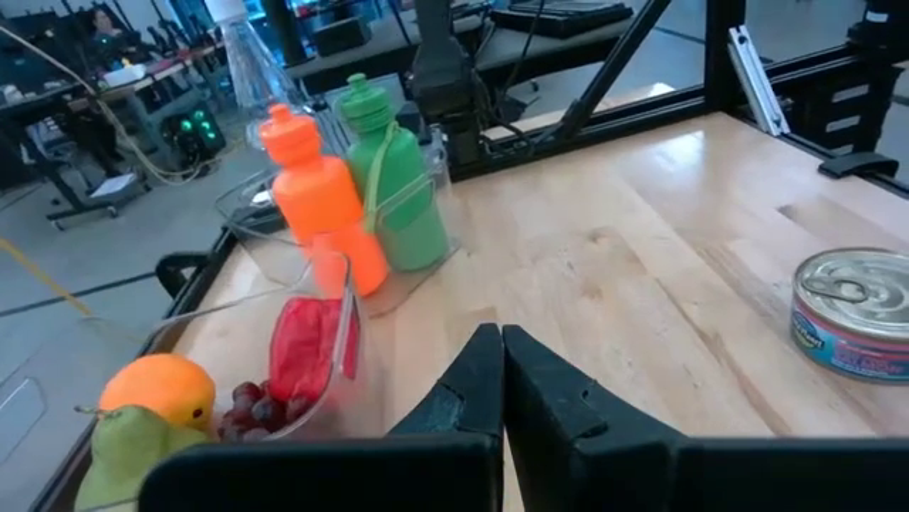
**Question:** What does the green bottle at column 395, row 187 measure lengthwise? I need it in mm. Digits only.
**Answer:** 195

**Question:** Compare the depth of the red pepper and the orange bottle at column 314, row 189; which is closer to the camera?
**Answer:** red pepper

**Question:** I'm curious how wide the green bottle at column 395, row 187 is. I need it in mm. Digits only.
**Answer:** 65

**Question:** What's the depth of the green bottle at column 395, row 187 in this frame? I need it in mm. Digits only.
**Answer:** 427

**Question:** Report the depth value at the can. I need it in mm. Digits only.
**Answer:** 287

